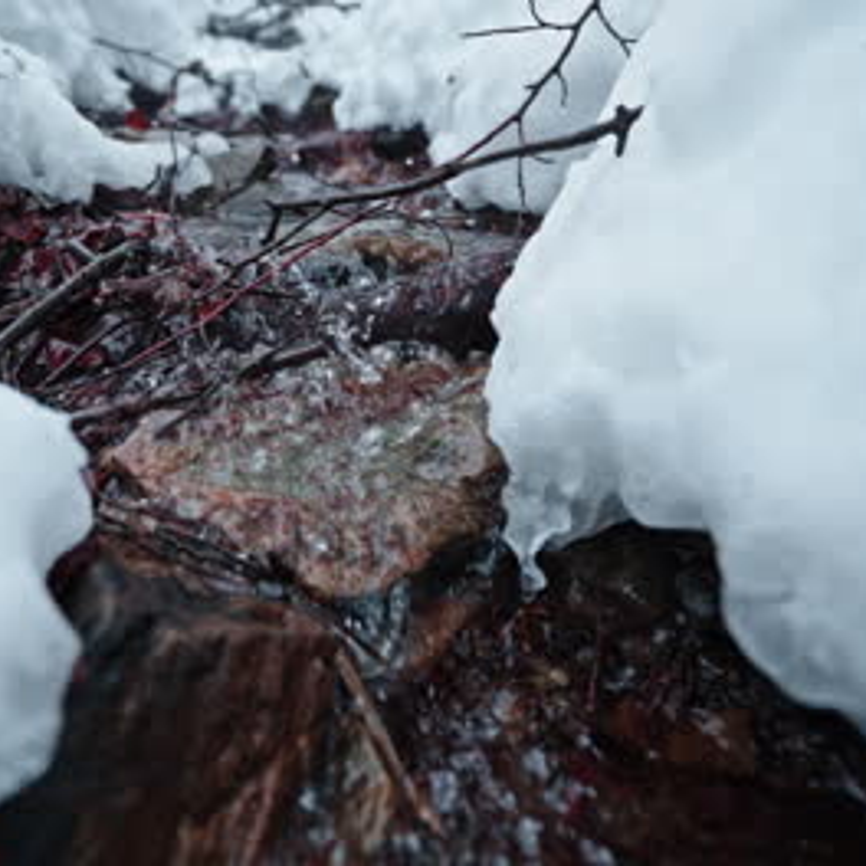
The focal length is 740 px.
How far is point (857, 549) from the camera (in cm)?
29.9
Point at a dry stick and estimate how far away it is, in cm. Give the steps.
Position in the image: (470, 165)
Edge pixels: (273, 218), (638, 119)
Span in the image = sqrt((638 - 273)^2 + (218 - 119)^2) = 378 px
Physical span ≈ 21.9 cm
Distance from the camera = focal length * physical span / span in the image = 740 * 21.9 / 378 = 42.9 cm
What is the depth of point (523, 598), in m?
0.439
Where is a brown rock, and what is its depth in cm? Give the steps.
Position in the image: (332, 470)
Edge pixels: (123, 470), (500, 467)
Span in the image = sqrt((500 - 123)^2 + (470 - 467)^2) = 377 px
Physical span ≈ 24.9 cm
Distance from the camera = focal length * physical span / span in the image = 740 * 24.9 / 377 = 48.9 cm
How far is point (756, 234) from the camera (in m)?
0.352
